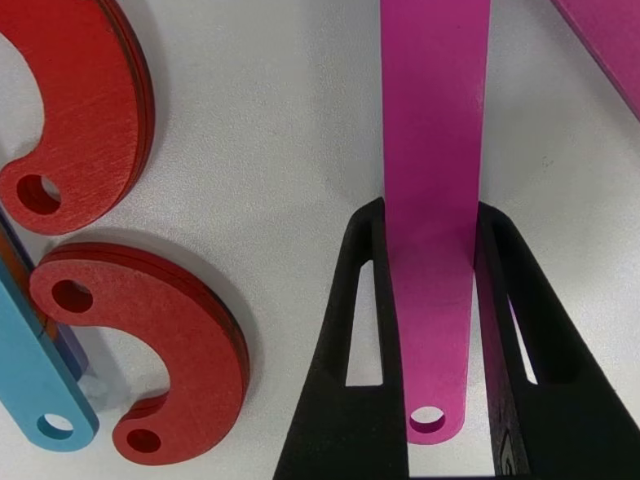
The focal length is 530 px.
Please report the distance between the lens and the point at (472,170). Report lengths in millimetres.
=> Looks like 102mm.
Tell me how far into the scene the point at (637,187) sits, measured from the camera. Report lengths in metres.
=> Depth: 0.116m.
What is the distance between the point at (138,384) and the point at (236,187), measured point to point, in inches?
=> About 2.8in.
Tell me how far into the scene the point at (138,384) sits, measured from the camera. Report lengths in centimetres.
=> It's 16.2cm away.
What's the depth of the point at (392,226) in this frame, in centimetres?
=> Roughly 11.1cm.
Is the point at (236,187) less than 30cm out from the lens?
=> Yes
